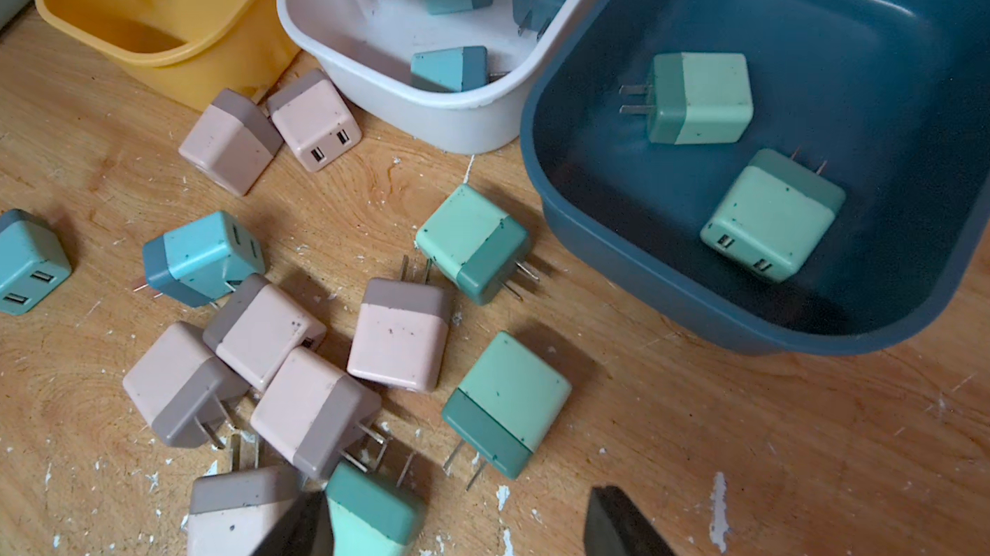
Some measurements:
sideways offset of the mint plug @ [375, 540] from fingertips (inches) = left: 1.3
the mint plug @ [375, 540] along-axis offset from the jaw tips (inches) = 2.3
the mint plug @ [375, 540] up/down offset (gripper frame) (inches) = down: 3.8
